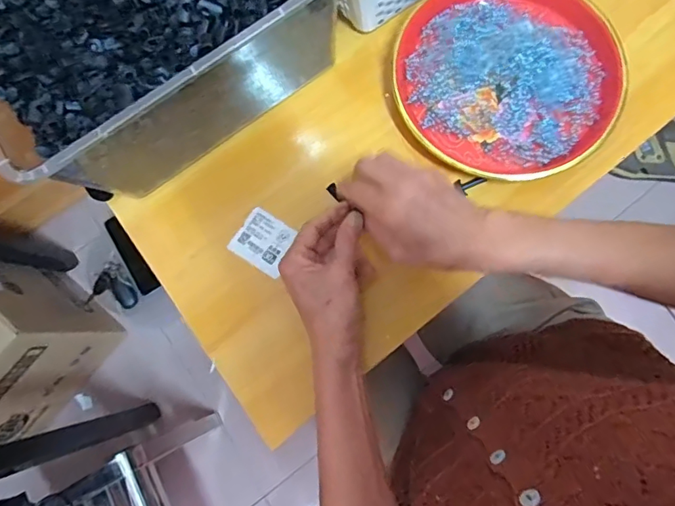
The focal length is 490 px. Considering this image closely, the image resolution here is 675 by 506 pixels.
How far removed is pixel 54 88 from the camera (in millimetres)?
413

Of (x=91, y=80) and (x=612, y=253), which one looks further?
(x=91, y=80)

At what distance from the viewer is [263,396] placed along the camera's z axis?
47.3cm

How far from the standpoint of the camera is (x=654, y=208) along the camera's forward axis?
0.90 metres

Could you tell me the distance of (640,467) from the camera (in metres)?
0.23

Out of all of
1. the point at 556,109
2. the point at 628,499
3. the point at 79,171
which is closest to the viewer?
the point at 628,499

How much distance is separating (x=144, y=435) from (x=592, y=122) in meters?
0.92

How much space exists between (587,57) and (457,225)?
262 mm

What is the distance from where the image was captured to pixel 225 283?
50.2cm

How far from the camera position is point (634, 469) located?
0.23m

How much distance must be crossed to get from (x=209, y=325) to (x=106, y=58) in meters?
0.25

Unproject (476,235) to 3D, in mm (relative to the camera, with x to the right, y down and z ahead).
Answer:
(107, -14, 365)

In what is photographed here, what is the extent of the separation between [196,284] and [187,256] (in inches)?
1.14

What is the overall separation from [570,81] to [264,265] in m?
0.35

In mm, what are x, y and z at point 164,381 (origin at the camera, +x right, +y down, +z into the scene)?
(-326, 242, 999)

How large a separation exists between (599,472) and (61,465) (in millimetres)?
1014

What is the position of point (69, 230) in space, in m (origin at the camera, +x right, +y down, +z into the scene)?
(-0.529, -0.051, 1.033)

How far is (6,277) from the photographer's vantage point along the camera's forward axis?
83.4 centimetres

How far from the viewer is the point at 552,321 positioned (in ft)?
1.63

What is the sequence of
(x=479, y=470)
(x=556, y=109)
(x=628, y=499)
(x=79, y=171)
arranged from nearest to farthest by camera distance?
(x=628, y=499) → (x=479, y=470) → (x=79, y=171) → (x=556, y=109)

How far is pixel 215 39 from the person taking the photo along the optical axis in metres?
0.38

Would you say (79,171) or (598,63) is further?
(598,63)
